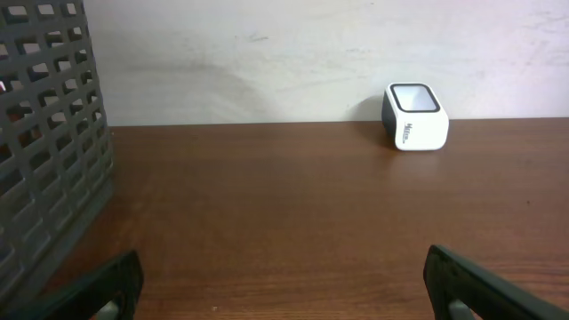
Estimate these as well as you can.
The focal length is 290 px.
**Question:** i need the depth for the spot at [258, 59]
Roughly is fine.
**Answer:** It's about 57 cm away.

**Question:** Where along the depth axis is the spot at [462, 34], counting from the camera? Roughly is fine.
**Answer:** It's about 55 cm away.

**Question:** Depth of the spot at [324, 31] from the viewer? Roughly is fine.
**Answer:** It's 55 cm away.

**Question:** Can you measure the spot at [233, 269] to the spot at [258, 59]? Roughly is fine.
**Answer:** Close to 42 cm.

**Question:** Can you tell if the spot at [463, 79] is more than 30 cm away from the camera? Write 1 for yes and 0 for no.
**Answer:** 1

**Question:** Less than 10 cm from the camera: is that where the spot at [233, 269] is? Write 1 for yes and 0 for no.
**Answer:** 0

